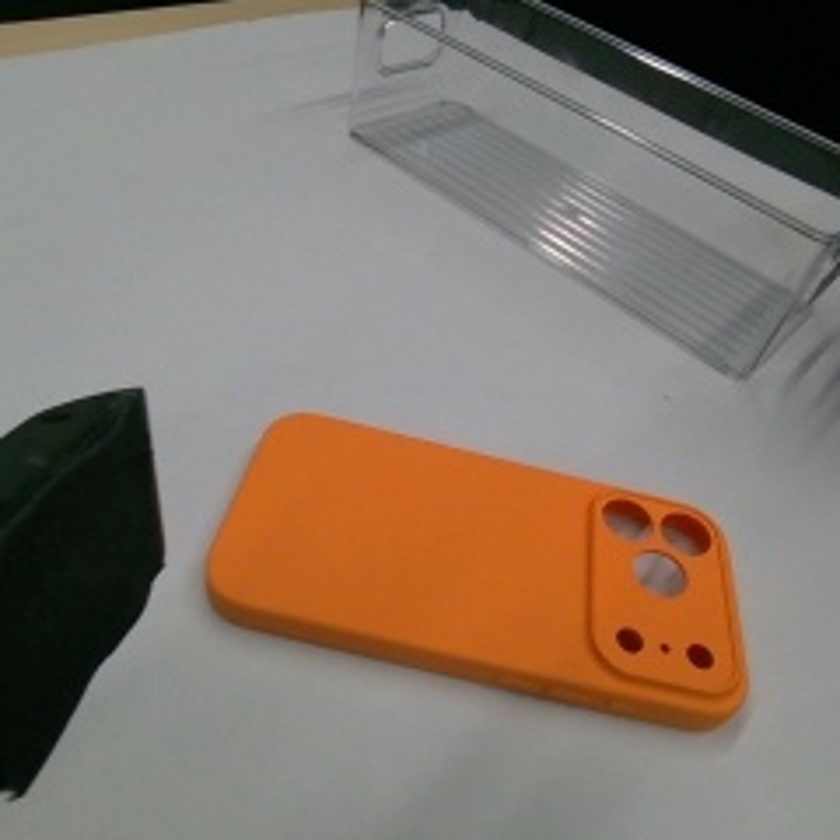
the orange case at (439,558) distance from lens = 220 mm
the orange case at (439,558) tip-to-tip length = 151 mm
